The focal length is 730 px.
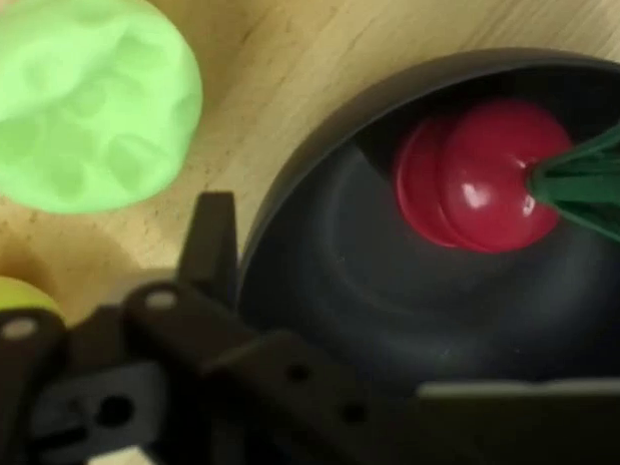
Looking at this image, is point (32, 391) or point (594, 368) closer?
point (32, 391)

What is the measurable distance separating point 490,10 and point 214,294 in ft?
0.538

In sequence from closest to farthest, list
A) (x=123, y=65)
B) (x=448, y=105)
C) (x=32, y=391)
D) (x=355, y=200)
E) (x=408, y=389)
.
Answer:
(x=32, y=391)
(x=123, y=65)
(x=448, y=105)
(x=355, y=200)
(x=408, y=389)

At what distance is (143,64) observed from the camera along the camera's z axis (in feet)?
0.659

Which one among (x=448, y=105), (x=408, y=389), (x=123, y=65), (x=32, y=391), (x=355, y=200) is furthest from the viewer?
(x=408, y=389)

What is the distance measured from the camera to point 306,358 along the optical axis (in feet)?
0.306

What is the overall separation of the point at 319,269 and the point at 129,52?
0.384ft

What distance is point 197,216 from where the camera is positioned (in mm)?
145

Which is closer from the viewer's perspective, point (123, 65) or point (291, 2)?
point (123, 65)

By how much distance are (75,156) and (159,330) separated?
11.9 centimetres

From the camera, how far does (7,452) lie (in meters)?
0.085

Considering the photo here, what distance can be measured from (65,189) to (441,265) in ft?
0.492

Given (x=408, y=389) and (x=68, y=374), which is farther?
(x=408, y=389)

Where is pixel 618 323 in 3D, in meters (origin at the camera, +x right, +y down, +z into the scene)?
(0.120, 0.035, 0.285)

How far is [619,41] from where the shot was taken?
25.4 centimetres

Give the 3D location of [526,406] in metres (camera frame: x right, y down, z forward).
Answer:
(0.027, 0.022, 0.093)

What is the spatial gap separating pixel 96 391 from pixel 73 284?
0.584 ft

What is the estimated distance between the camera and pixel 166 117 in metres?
0.210

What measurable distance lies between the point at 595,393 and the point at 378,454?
0.037 m

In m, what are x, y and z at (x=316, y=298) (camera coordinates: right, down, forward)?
(0.002, 0.025, 0.282)

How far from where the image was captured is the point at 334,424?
0.082 meters

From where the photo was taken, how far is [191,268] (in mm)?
128

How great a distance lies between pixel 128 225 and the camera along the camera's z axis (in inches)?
10.64
